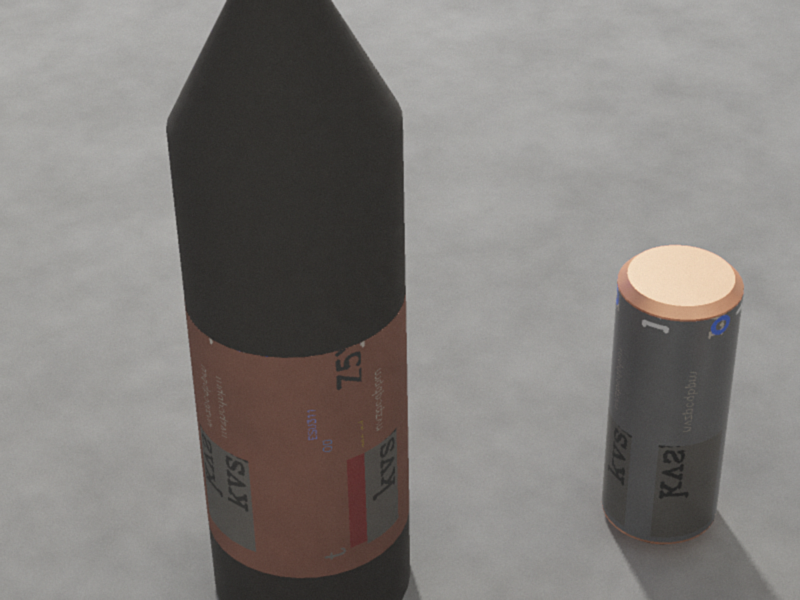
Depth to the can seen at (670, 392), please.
About 725 millimeters
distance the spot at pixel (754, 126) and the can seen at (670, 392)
About 411 millimeters
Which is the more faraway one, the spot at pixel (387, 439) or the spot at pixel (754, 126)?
The spot at pixel (754, 126)
